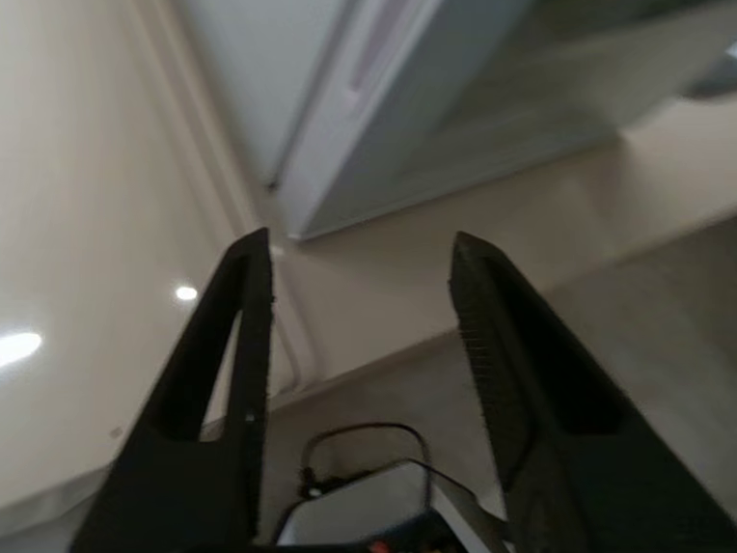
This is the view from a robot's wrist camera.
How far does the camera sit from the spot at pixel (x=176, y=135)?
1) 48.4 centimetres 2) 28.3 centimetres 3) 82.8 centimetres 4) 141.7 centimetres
1
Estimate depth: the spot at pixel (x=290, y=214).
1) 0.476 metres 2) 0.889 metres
1
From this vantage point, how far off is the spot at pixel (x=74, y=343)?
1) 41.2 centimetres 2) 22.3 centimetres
1
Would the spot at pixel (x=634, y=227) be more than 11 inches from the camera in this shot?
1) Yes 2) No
1
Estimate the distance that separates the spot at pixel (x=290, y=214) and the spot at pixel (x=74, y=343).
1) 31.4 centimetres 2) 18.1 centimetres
2
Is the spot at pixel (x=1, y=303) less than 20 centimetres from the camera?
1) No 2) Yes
1
